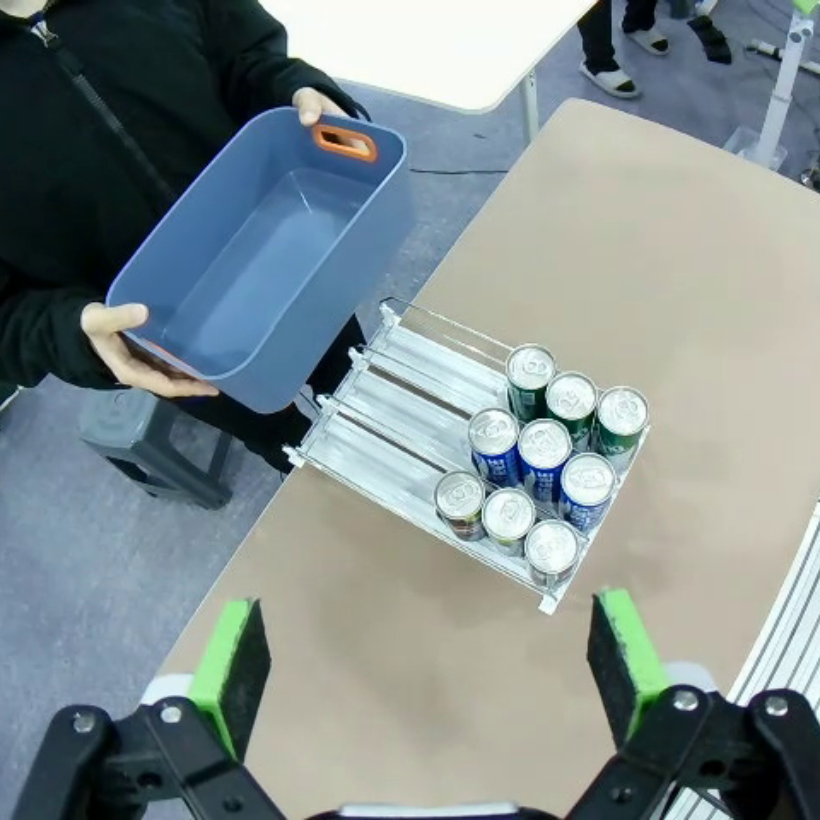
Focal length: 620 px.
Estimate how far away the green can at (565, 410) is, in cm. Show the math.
Actual size ~ 4.6 cm
Endpoints: (547, 410), (593, 410)
Size in the image = 593 - 547 = 46 px
Depth = focal length * actual size / size in the image = 620 * 4.6 / 46 = 62.0 cm
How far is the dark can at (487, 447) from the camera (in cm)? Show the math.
Actual size ~ 4.3 cm
Endpoints: (472, 448), (517, 447)
Size in the image = sqrt((517 - 472)**2 + (448 - 447)**2) = 45 px
Depth = focal length * actual size / size in the image = 620 * 4.3 / 45 = 59.2 cm
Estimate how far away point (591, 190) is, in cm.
86.1
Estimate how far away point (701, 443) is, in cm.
69.5
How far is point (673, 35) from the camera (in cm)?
226.7
